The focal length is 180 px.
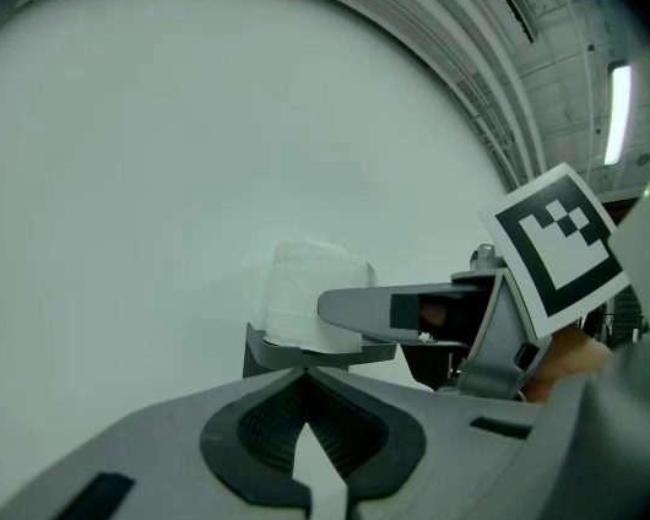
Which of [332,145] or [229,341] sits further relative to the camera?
[332,145]

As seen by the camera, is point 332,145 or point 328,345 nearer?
point 328,345

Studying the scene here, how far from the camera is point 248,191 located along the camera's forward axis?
22.7 centimetres

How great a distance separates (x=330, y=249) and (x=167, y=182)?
0.215 m

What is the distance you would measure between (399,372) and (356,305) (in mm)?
333

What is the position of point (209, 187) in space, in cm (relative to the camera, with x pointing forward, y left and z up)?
(20.1, 14.3, 9.6)

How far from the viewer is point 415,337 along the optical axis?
8.8 centimetres

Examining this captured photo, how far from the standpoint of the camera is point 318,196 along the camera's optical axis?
0.282 m

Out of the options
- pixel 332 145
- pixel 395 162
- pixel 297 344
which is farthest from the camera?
pixel 395 162

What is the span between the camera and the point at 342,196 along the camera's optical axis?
30.7 cm

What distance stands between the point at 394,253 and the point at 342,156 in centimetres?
20.5

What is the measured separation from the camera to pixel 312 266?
0.159 metres

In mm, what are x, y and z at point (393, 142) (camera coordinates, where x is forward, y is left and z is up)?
(417, -171, 289)

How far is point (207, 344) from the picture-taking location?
0.586ft

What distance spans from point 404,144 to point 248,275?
50.3 cm

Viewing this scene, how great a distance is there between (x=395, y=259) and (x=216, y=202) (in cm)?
32.0

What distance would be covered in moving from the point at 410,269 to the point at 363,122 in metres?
0.340

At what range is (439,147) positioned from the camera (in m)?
0.578

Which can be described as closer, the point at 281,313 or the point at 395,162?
the point at 281,313

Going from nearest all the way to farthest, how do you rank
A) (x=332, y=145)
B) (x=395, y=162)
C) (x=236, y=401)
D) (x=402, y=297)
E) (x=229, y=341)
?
(x=236, y=401) < (x=402, y=297) < (x=229, y=341) < (x=332, y=145) < (x=395, y=162)

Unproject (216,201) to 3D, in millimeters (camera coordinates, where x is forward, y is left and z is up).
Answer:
(204, 133, 76)

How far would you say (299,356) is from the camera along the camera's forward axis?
0.461ft

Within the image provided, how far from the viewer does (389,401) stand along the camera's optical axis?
6.0 centimetres
